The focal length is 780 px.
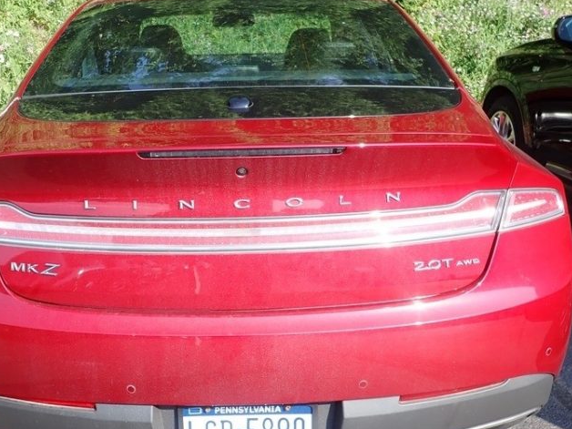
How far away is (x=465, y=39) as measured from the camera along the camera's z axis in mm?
9010

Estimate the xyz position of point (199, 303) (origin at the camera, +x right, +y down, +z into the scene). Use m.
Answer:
(-0.21, 0.22, 1.93)

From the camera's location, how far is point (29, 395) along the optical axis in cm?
199

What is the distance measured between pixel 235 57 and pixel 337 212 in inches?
51.0

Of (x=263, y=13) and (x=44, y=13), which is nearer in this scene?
(x=263, y=13)

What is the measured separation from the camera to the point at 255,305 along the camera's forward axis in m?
1.93

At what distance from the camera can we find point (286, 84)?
2672 millimetres

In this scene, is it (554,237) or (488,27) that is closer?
(554,237)

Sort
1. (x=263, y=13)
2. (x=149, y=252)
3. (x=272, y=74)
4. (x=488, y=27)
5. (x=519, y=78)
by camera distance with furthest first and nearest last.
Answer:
(x=488, y=27) > (x=519, y=78) > (x=263, y=13) > (x=272, y=74) > (x=149, y=252)

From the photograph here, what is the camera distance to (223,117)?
2.26m

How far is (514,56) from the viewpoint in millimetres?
5358

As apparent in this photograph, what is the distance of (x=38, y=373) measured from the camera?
1952 mm

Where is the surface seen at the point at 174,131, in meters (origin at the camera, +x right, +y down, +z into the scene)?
(-0.31, -0.23, 2.13)

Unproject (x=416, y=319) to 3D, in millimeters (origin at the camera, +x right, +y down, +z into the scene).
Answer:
(325, 262, 1963)

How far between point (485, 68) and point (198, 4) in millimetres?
5908

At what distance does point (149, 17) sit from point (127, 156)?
1487 millimetres

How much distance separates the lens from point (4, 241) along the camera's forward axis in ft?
6.51

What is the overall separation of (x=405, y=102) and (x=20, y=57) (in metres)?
6.24

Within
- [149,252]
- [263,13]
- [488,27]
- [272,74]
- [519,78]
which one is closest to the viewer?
[149,252]

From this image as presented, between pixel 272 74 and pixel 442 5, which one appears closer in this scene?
pixel 272 74

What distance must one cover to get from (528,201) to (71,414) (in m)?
1.34

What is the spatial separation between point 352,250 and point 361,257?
0.10 ft

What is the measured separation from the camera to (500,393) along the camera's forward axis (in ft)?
6.92
